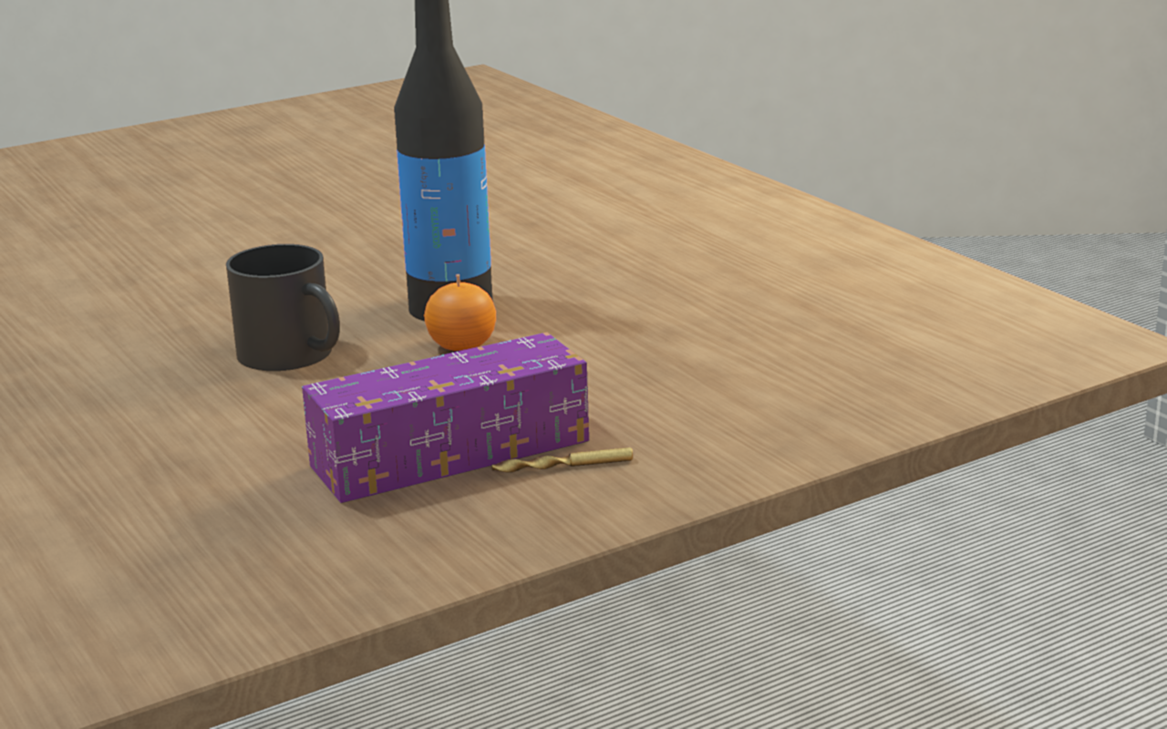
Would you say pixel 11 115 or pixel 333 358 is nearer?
pixel 333 358

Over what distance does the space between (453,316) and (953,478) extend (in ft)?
6.574

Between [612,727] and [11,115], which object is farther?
[11,115]

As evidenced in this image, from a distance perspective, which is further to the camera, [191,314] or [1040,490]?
[1040,490]

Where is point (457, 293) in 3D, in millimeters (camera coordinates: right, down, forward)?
(-105, -59, 1463)

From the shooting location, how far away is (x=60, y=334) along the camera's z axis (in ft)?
5.077

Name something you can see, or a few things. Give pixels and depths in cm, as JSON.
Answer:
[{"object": "mug", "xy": [281, 307], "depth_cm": 143.9}]

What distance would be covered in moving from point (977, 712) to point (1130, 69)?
7.336ft

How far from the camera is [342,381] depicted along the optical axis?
127.6cm

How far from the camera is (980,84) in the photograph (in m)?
4.327

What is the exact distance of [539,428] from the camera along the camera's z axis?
1298 millimetres

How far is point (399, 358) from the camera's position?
1478 millimetres

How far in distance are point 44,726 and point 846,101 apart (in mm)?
3583

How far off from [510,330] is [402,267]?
19.7cm

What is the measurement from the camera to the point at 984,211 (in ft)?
14.627

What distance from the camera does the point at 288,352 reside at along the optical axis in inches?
57.30

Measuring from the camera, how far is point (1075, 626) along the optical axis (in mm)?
2805

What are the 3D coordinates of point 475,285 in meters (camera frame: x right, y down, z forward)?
(-0.095, -0.069, 1.542)
